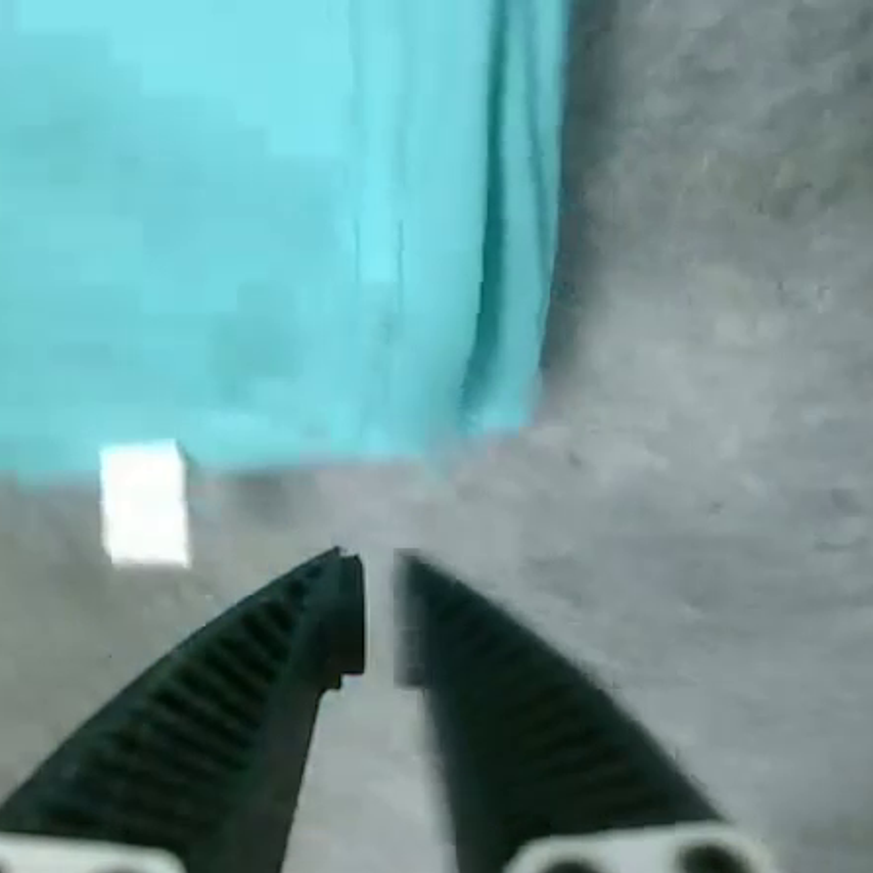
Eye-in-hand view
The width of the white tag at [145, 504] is 1.8 cm.
